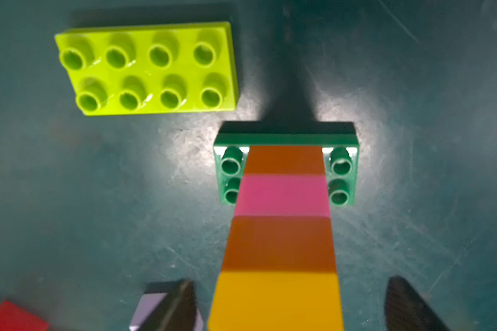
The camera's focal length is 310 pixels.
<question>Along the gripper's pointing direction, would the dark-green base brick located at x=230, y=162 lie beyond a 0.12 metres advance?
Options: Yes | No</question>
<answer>No</answer>
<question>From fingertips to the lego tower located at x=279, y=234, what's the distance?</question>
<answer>0.022 metres.</answer>
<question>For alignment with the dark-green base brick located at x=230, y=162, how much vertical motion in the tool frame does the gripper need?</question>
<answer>Up 0.011 metres.</answer>
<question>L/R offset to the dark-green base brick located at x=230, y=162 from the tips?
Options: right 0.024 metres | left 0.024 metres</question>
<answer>left 0.024 metres</answer>
